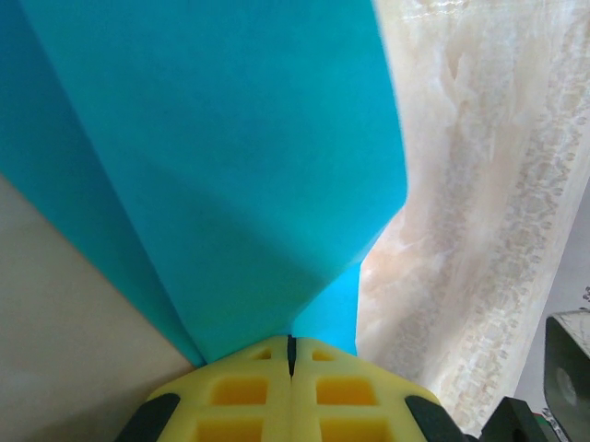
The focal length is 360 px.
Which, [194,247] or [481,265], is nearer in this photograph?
[194,247]

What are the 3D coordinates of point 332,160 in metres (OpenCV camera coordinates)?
(0.010, -0.015, 0.086)

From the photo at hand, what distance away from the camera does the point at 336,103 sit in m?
0.082

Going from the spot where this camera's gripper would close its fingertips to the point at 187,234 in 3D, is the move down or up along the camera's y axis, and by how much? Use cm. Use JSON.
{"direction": "up", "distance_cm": 3.2}

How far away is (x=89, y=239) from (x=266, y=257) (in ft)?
0.117

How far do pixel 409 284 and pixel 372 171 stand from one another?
2.56 inches

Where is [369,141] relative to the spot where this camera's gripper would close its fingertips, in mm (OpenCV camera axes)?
(20, -56, 1)

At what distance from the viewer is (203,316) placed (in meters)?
0.072

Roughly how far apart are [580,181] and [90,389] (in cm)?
56.6

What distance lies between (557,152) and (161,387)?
13.51 inches

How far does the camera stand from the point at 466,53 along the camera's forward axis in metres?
0.128

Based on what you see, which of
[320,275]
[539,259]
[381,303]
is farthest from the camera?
[539,259]

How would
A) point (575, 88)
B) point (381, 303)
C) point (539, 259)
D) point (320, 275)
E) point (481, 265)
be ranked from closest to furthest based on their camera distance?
1. point (320, 275)
2. point (381, 303)
3. point (481, 265)
4. point (575, 88)
5. point (539, 259)

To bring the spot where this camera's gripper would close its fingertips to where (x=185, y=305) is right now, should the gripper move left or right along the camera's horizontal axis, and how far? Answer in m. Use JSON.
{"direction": "left", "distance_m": 0.020}

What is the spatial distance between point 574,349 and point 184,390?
10.3cm

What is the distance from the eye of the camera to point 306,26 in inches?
2.74

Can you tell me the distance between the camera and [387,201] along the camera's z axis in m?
0.111

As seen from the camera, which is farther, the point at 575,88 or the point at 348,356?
the point at 575,88

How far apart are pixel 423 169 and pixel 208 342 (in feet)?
0.307

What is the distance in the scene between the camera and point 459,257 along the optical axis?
182 mm

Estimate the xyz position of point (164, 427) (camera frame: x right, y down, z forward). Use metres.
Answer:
(-0.019, 0.032, 0.056)

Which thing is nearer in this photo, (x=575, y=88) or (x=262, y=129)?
(x=262, y=129)

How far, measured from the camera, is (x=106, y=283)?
58 mm

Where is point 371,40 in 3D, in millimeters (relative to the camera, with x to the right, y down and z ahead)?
(20, -44, 86)

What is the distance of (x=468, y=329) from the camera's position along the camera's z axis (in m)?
0.234

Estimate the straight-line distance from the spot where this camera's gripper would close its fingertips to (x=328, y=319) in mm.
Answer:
17

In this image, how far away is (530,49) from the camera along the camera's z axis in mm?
178
